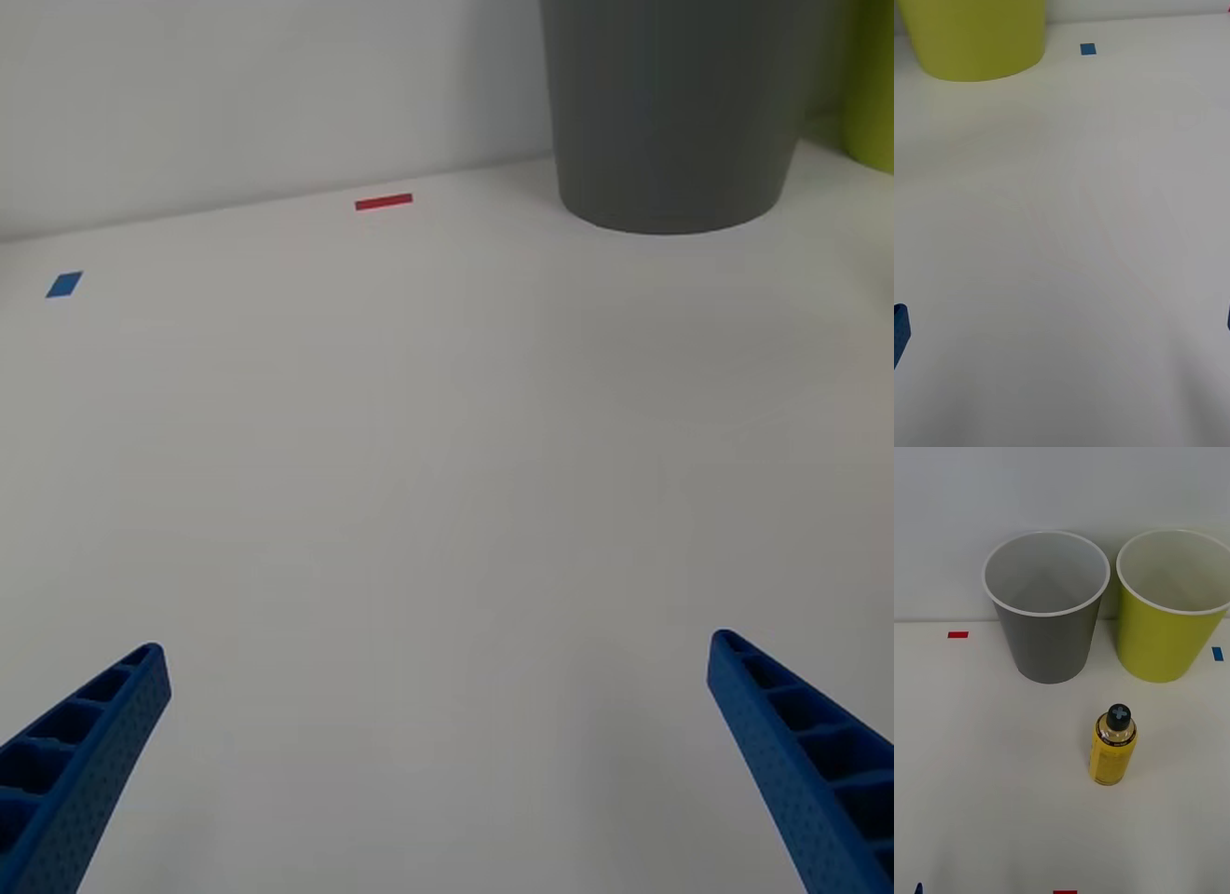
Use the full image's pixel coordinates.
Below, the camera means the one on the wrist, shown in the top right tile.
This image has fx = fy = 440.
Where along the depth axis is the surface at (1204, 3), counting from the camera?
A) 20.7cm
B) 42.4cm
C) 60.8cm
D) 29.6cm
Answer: C
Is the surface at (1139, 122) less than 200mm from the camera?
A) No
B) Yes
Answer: A
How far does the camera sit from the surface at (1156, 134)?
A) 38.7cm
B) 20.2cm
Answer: A
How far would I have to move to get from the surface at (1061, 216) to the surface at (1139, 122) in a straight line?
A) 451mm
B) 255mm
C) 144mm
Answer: C
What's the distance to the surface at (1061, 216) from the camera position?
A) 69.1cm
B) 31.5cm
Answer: B
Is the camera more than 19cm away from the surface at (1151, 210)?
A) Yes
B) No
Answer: A
